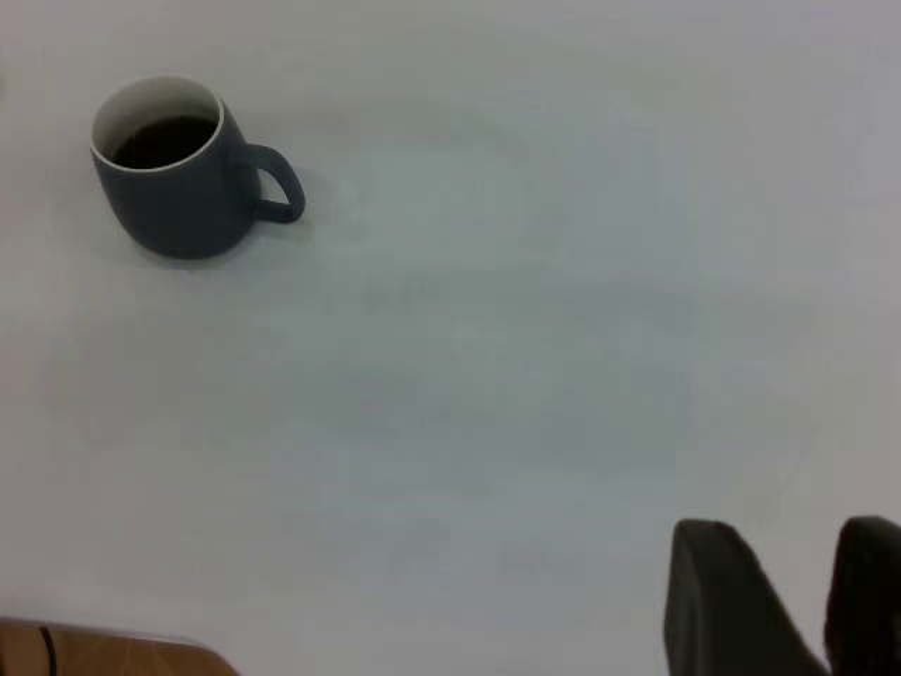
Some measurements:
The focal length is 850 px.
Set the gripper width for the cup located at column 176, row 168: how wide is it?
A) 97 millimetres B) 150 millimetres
A
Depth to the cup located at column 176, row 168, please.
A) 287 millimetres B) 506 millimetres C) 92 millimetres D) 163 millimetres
B
